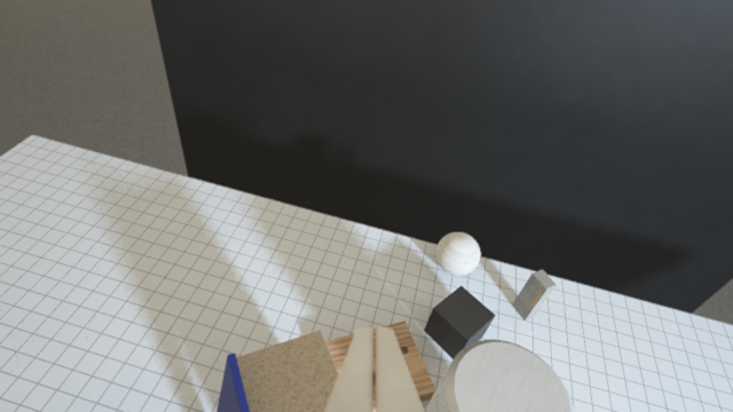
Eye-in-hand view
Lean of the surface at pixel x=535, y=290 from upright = 0°
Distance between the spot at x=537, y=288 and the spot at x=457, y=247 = 78 mm
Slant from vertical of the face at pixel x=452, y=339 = 0°
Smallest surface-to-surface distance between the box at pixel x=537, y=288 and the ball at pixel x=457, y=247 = 46 mm
